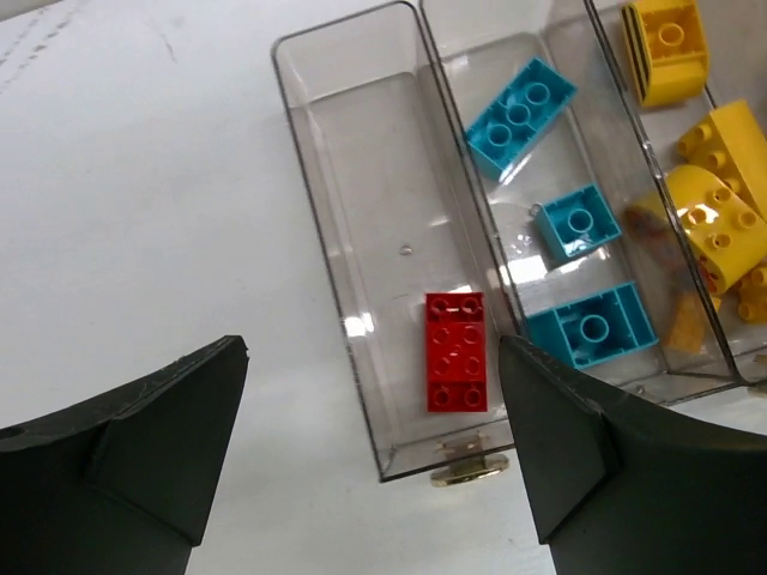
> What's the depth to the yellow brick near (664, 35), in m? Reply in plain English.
From where the picture was taken, the yellow brick near (664, 35) is about 0.261 metres away.
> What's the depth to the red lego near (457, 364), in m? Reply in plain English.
From where the picture was taken, the red lego near (457, 364) is about 0.245 metres away.
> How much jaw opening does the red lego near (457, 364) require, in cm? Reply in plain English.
The real-world width of the red lego near (457, 364) is close to 3.0 centimetres.
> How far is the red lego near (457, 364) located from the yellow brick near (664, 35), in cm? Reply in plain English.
The straight-line distance between the red lego near (457, 364) and the yellow brick near (664, 35) is 21.8 centimetres.
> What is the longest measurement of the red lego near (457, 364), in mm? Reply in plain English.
The estimated length of the red lego near (457, 364) is 62 millimetres.
